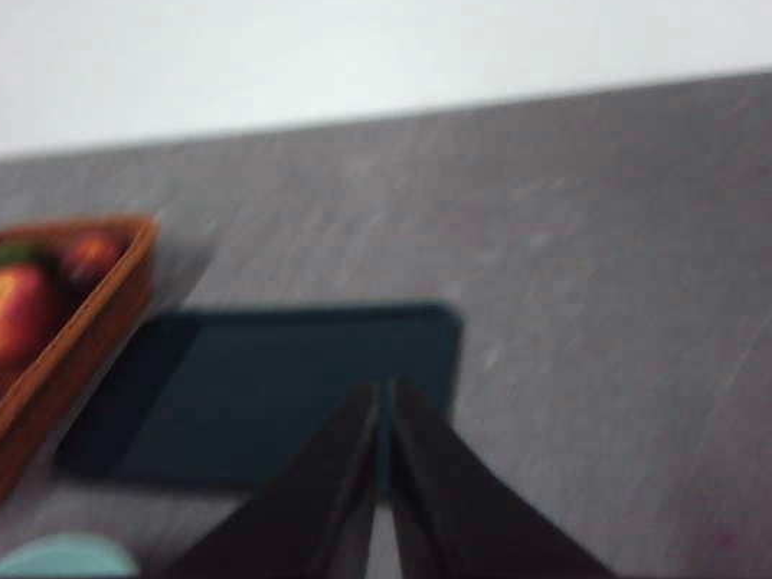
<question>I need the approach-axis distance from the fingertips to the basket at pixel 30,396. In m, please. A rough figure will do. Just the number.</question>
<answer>0.26</answer>
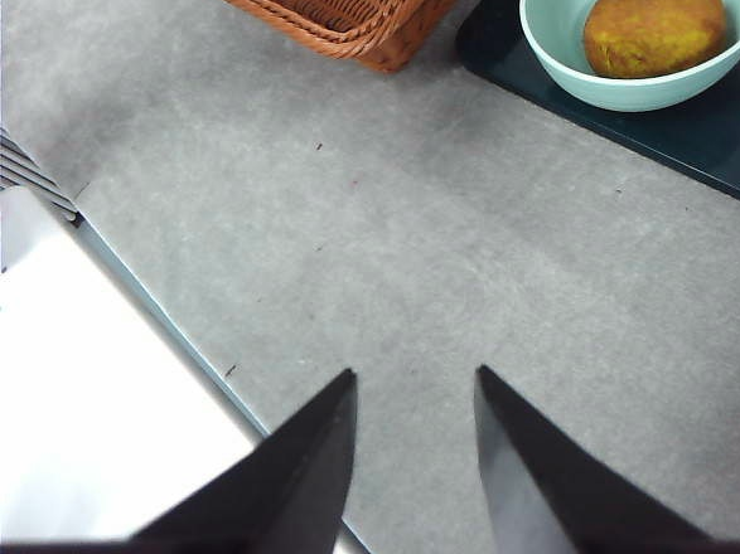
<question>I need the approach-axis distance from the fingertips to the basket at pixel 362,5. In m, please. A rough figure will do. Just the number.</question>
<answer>0.35</answer>
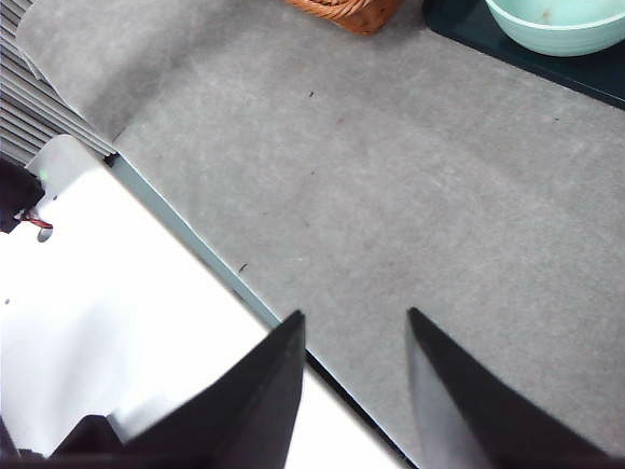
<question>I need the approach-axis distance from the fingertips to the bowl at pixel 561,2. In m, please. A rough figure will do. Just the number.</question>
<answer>0.28</answer>
